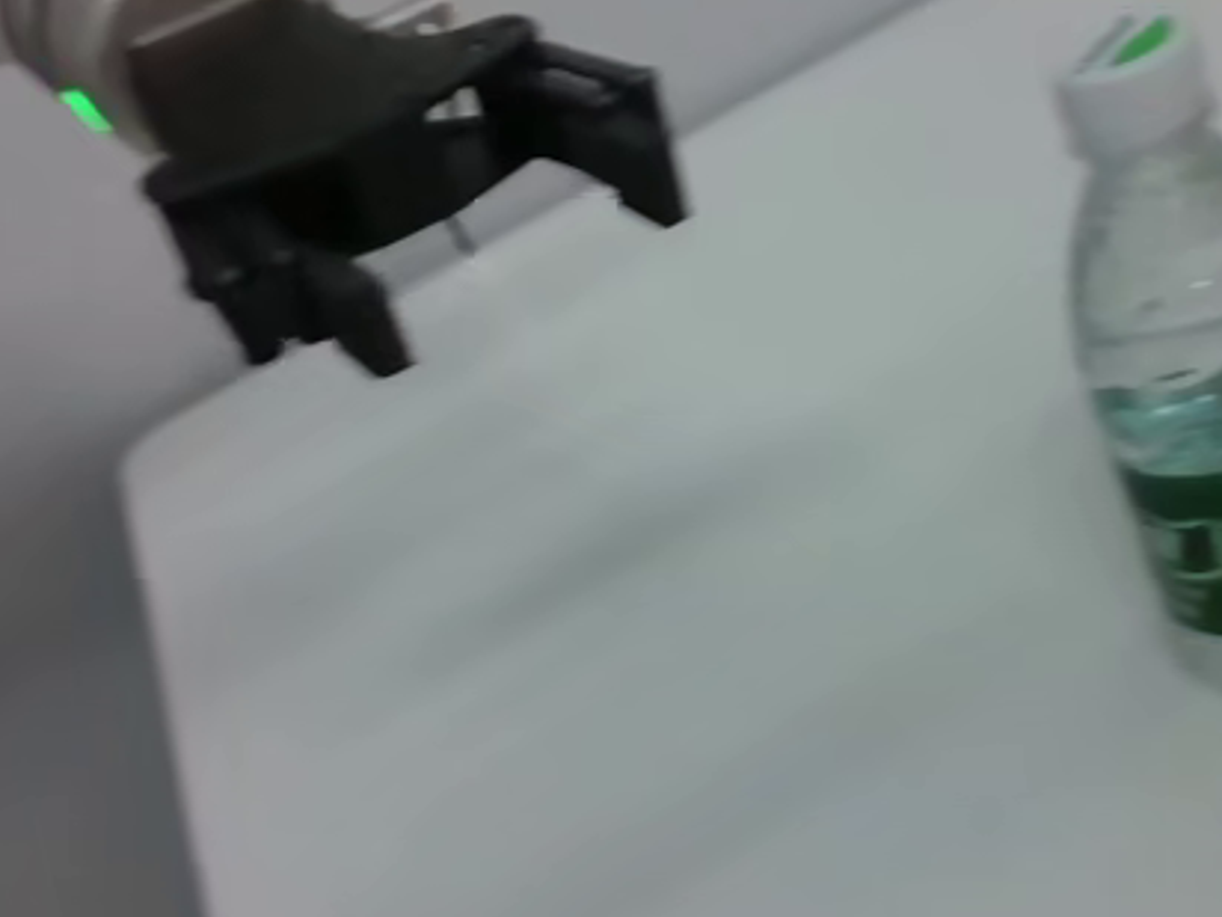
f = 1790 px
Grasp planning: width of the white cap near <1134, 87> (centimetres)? 3.0 cm, roughly.
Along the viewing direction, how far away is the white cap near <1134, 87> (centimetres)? It's roughly 37.7 cm from the lens.
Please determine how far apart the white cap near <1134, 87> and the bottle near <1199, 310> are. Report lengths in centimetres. Somewhere around 5.2 cm.
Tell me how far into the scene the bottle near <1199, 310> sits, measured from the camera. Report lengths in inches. Its depth is about 15.7 in.
